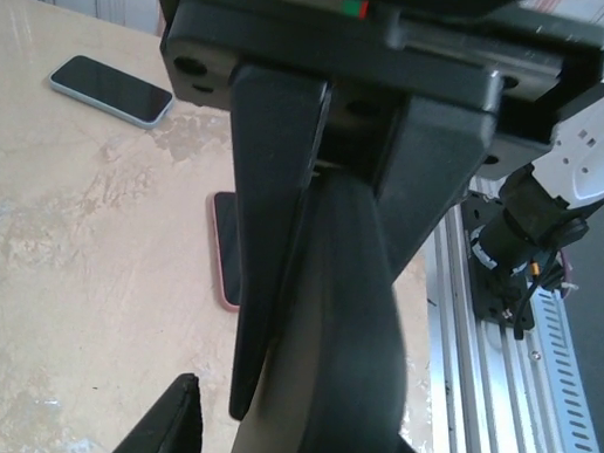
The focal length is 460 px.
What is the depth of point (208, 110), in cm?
62.2
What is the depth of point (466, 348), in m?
0.488
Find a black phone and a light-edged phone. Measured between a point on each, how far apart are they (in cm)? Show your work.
Black phone: pixel (224, 201), depth ≈ 52.0 cm
Light-edged phone: pixel (96, 84), depth ≈ 58.8 cm
Difference in the image plane ≈ 23.1 cm
Depth difference = 58.8 − 52.0 = 6.8 cm
Distance = √(difference in the image plane² + depth difference²) = √(23.1² + 6.8²) = 24.1 cm
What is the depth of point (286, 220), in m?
0.097
